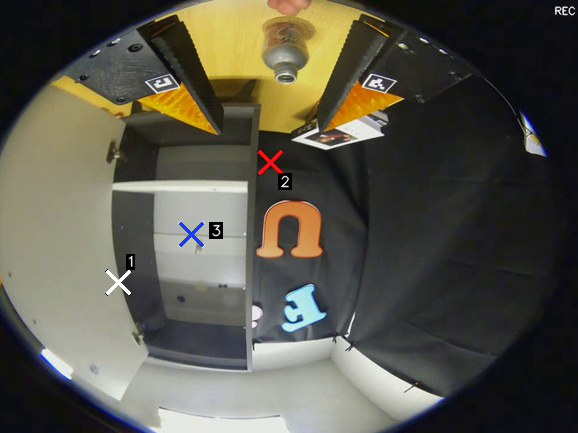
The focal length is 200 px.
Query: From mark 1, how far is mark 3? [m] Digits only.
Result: 0.325
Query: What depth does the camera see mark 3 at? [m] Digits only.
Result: 0.606
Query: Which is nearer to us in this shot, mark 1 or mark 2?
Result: mark 1
